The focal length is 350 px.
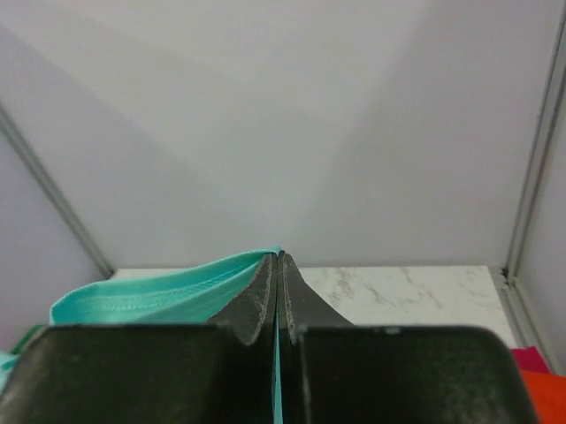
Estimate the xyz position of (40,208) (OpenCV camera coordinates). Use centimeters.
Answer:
(-67.1, -1.4, 95.2)

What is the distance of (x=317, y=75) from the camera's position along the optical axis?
664 mm

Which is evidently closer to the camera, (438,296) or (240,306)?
(240,306)

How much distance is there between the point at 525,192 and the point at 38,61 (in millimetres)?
1081

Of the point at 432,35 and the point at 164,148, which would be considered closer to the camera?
the point at 432,35

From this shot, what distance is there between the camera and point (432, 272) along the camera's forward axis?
86.1 centimetres

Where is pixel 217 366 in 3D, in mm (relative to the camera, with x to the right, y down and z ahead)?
(-6, 16, 35)

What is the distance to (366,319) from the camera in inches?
31.14

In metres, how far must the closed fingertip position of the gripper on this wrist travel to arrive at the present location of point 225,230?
0.828

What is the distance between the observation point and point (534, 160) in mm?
659

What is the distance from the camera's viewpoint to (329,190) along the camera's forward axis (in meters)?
0.819

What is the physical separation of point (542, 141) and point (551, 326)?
1.172 ft

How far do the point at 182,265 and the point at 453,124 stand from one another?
0.846 m

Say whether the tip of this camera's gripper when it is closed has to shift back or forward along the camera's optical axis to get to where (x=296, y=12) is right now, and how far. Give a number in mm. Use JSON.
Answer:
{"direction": "forward", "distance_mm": 456}

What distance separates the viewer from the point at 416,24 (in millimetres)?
580

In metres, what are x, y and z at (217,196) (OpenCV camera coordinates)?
(-0.164, -0.042, 0.896)

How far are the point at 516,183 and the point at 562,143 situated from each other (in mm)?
133

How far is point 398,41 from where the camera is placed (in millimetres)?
601

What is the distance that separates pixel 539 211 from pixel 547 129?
17.5cm

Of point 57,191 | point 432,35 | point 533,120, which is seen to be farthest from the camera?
point 57,191

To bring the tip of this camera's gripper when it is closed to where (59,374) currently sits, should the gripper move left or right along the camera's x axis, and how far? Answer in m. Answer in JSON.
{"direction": "left", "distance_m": 0.018}

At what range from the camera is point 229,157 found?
81.6 centimetres

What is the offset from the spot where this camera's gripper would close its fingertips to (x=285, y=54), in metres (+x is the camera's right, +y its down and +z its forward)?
(0.009, -0.321, 0.502)

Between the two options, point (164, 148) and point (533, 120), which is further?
point (164, 148)

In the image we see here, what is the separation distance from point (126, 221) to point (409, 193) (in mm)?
788

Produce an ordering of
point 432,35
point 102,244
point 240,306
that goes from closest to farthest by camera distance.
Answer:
point 240,306 → point 432,35 → point 102,244

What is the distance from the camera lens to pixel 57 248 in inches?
39.36
